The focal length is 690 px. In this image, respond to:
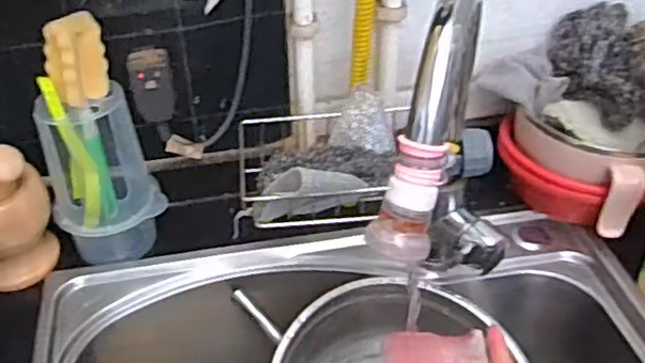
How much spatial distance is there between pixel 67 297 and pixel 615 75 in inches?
23.65

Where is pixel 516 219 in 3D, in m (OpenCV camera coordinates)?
(0.205, 0.041, 0.766)

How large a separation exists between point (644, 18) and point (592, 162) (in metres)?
0.189

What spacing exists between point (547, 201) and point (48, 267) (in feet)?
1.774

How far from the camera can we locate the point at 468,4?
44.6cm

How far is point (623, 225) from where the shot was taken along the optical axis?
700mm

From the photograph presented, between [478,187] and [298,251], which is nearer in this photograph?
[298,251]

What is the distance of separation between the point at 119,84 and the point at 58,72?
0.217 ft

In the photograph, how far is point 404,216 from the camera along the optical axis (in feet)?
1.417

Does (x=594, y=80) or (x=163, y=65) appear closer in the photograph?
(x=163, y=65)

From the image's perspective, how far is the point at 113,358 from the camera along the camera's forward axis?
75.3cm

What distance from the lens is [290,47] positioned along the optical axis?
0.728 m

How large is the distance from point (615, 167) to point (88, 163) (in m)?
0.506

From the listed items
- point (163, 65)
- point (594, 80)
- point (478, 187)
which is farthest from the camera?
point (478, 187)

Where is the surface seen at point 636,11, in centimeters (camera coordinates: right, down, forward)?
(33.7, -18.4, 79.3)

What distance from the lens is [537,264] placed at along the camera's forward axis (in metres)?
0.737

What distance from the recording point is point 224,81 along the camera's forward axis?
73.6 centimetres

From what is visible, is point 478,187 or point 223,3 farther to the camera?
point 478,187

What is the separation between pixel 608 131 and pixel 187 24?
453 mm

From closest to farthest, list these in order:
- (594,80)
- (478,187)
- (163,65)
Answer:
1. (163,65)
2. (594,80)
3. (478,187)

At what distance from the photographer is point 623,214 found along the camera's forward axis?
698 mm

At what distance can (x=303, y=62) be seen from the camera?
723 mm

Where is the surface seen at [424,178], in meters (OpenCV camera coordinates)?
(0.060, -0.002, 0.425)
